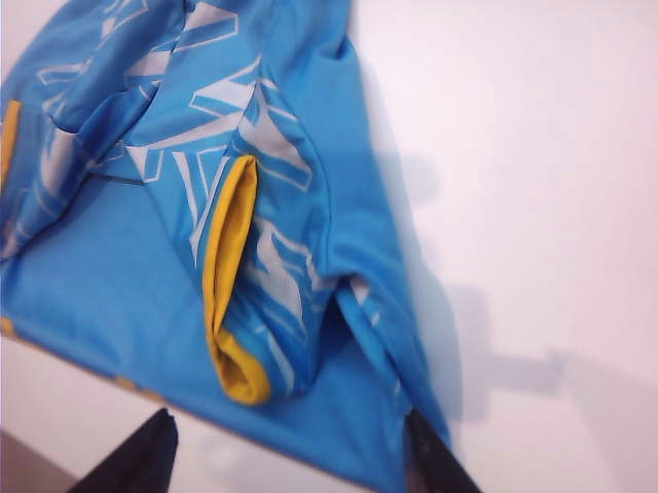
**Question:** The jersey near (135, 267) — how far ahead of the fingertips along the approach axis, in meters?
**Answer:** 0.201

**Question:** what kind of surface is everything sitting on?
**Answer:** It's a plain white surface, probably a tabletop.

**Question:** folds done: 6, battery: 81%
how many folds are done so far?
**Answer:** 6 folds are done so far.

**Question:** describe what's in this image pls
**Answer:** A blue shirt with white graphics and yellow-orange trim lies partly folded on a white surface, with dark gripper tips showing at the bottom edge.

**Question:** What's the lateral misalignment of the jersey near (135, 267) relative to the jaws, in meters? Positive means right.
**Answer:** -0.132

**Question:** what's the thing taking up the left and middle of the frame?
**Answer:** a blue sports shirt

